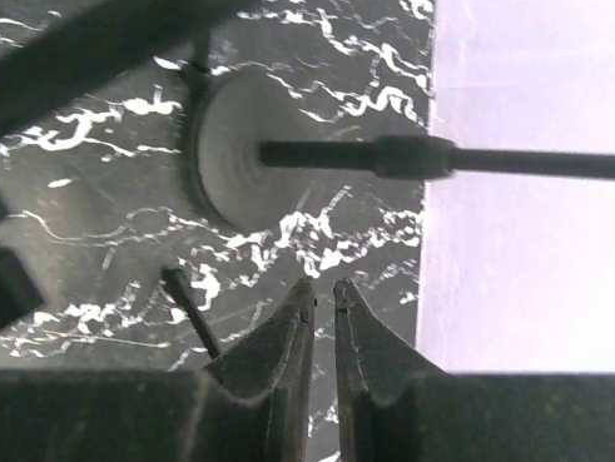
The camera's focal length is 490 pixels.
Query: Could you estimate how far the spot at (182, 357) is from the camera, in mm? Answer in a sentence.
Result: The spot at (182, 357) appears at a camera distance of 319 mm.
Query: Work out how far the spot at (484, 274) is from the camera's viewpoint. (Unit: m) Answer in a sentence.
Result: The spot at (484, 274) has a depth from the camera of 0.539 m.
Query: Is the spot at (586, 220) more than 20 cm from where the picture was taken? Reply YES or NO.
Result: YES
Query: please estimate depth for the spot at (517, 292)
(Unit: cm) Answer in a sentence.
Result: Seen from the camera, the spot at (517, 292) lies at a depth of 51.9 cm.
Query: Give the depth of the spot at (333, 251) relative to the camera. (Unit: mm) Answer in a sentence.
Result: From the lens, the spot at (333, 251) is about 437 mm away.
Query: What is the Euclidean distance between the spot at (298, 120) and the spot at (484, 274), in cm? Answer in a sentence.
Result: The spot at (298, 120) and the spot at (484, 274) are 29.1 cm apart.
